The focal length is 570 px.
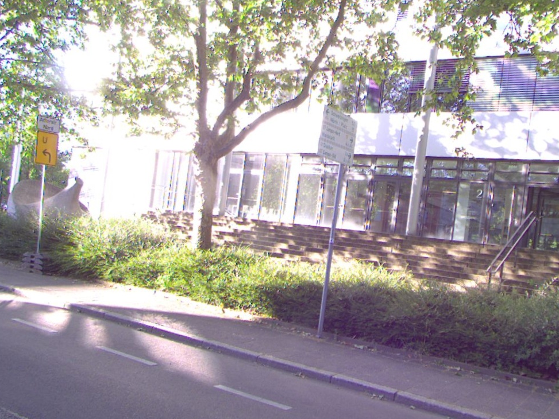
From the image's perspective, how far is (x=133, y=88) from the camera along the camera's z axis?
11.9 metres

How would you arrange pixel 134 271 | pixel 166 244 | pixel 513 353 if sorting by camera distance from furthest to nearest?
pixel 166 244 → pixel 134 271 → pixel 513 353

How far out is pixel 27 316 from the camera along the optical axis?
28.8ft

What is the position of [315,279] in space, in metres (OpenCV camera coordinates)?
(0.71, 1.29, 10.85)

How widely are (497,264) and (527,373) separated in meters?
8.21

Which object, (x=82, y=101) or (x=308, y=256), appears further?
(x=82, y=101)

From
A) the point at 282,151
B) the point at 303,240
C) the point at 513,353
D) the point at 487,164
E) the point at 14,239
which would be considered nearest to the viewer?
the point at 513,353

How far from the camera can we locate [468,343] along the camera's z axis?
8023 mm

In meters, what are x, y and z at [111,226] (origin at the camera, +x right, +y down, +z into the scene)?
(-4.00, 0.41, 13.97)

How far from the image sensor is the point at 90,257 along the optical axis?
12791 mm

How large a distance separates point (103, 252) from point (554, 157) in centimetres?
1527

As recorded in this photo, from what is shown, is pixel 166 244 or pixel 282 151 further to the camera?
pixel 282 151

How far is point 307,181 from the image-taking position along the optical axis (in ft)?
87.1

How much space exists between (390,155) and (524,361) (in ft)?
53.2

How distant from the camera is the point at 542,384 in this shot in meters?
7.20

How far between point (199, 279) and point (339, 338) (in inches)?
131

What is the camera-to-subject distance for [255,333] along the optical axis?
9.08 metres

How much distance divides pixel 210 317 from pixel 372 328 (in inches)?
117

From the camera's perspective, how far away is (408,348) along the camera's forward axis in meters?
8.50

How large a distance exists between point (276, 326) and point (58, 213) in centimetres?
918

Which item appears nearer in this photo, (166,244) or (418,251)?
(166,244)

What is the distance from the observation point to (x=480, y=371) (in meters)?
7.71

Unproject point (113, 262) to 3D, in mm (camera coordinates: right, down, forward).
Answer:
(-3607, 1122, 12683)
